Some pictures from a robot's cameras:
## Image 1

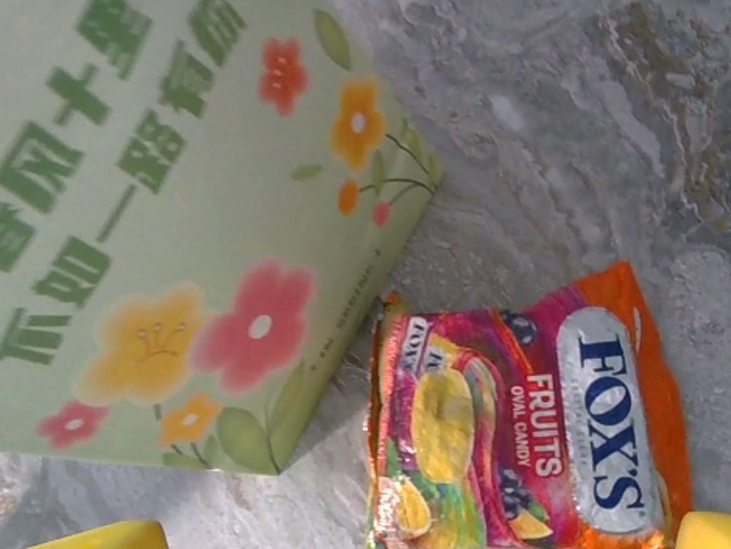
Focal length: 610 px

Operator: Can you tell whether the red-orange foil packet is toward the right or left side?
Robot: right
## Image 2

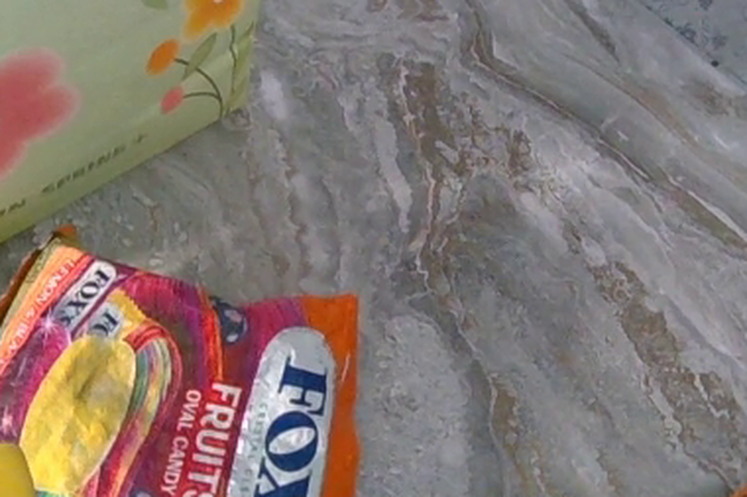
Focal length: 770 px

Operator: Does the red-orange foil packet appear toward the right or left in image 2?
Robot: left
